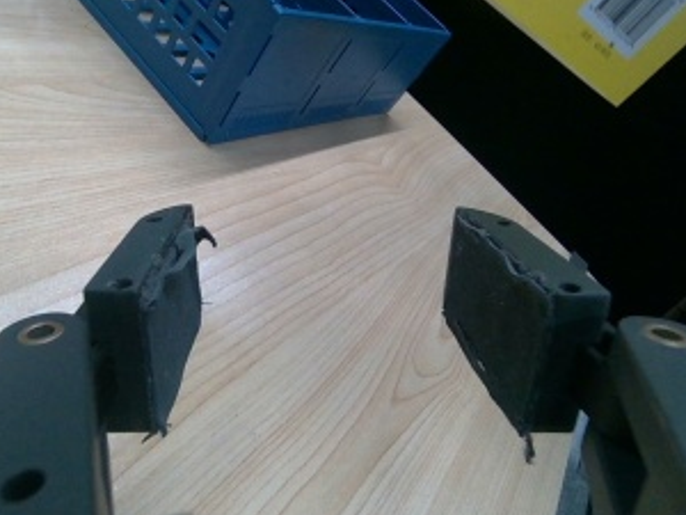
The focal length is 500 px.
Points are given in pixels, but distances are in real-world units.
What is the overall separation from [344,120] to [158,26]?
17.6cm

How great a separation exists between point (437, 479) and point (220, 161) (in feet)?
0.663

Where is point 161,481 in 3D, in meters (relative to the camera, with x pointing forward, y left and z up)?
(0.160, 0.060, -0.075)

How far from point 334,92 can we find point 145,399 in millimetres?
319

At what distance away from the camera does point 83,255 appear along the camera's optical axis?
7.62 inches

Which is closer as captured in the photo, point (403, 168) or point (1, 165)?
point (1, 165)

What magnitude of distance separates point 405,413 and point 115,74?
24.8cm

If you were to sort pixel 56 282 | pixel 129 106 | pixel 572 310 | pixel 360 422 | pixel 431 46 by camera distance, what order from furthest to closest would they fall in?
1. pixel 431 46
2. pixel 129 106
3. pixel 360 422
4. pixel 56 282
5. pixel 572 310

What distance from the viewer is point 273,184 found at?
0.302 metres

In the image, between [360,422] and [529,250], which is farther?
[360,422]

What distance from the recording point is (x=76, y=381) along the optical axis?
0.060m

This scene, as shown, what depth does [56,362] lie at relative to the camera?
6.3cm

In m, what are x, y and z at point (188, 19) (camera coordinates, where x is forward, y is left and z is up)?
(0.276, 0.089, 0.137)

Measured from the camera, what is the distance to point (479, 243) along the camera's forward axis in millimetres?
103

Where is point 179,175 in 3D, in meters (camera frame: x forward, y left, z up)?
(0.257, 0.087, 0.044)

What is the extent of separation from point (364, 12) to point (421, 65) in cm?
7.5

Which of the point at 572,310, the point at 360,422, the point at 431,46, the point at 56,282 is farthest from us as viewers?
the point at 431,46

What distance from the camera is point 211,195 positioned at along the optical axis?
26.3 centimetres

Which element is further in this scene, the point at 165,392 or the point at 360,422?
the point at 360,422

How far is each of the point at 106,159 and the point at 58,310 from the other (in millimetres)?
92

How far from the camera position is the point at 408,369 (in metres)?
0.270

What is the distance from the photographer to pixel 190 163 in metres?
0.269

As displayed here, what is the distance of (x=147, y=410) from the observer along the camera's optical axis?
0.258 ft
